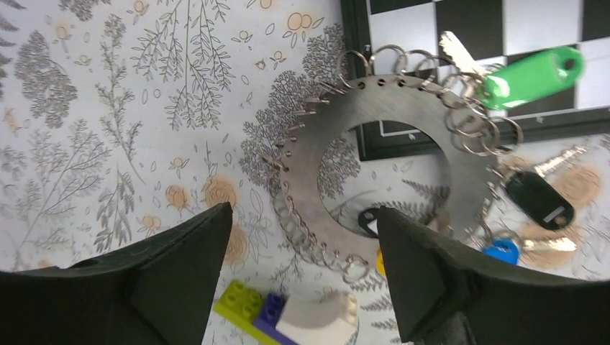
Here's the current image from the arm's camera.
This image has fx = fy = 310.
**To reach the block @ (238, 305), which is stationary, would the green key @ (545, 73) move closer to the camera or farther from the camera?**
farther

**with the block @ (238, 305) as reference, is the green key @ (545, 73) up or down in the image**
up

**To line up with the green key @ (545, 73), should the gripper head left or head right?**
right

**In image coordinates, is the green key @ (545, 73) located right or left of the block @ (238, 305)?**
right

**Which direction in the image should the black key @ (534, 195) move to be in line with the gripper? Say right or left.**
left

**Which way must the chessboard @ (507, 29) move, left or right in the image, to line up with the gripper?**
left

